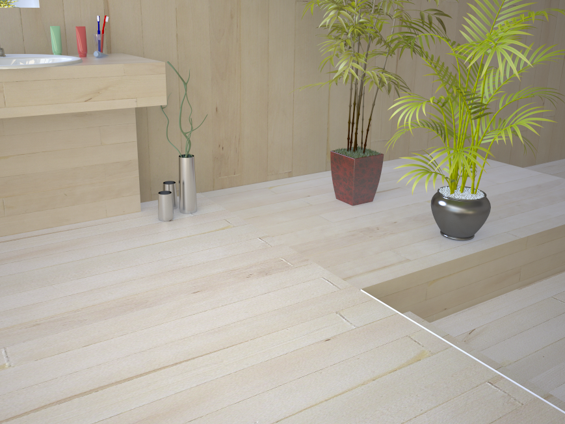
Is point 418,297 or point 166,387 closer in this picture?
point 166,387

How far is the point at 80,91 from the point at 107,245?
0.68 m

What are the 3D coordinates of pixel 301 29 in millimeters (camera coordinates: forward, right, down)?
(3266, 108, -1049)

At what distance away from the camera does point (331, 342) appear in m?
1.81

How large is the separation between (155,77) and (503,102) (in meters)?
3.12

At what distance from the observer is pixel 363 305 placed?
6.69 ft

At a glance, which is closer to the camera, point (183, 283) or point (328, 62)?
point (183, 283)

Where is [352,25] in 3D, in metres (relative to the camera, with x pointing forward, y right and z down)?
(2.87, 0.35, -0.94)

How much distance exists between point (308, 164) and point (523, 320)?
158 centimetres

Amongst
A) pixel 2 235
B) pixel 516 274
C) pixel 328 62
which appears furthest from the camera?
pixel 328 62

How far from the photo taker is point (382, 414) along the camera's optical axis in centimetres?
150

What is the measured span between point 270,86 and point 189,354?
1.92 m

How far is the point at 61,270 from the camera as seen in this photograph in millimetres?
2247

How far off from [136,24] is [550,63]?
349cm

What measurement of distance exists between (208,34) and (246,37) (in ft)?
0.76

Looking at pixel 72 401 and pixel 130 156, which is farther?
pixel 130 156

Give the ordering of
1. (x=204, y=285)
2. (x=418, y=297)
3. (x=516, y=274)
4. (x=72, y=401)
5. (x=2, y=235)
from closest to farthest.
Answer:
1. (x=72, y=401)
2. (x=204, y=285)
3. (x=418, y=297)
4. (x=2, y=235)
5. (x=516, y=274)

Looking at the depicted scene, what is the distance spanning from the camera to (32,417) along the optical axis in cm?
146

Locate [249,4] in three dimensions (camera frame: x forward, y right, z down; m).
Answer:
(3.04, -0.17, -1.12)

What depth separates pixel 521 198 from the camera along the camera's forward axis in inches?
126

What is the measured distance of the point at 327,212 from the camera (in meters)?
2.94

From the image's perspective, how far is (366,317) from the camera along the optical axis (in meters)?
1.96

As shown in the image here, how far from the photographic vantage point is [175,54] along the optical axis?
2.89 meters
